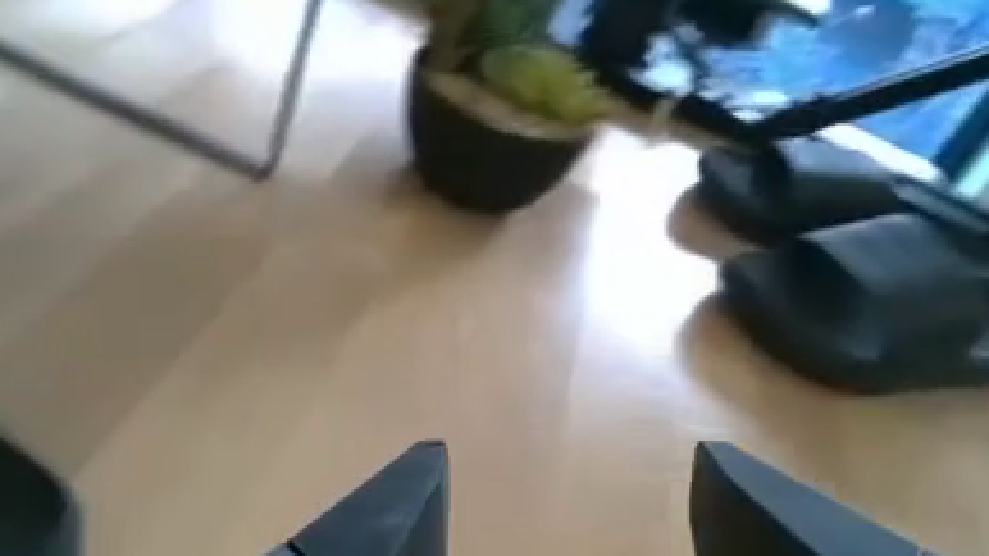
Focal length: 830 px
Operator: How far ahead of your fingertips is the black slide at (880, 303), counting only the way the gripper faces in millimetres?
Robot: 315
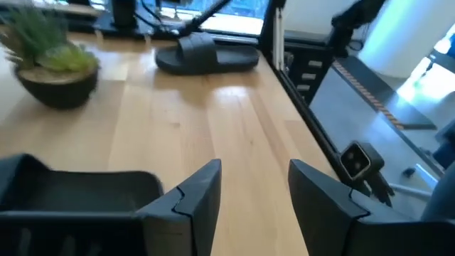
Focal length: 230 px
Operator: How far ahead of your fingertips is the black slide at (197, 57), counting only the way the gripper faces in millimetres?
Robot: 384
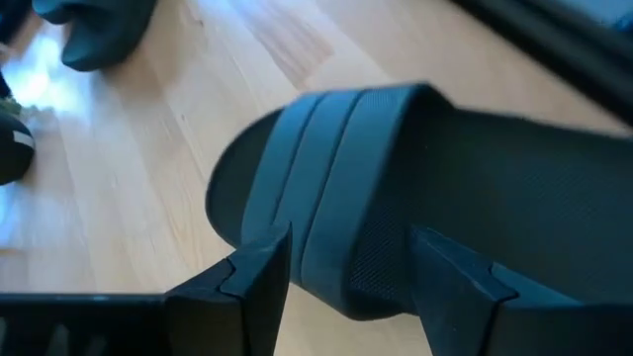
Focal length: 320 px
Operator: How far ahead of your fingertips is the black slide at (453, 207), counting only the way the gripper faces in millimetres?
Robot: 18
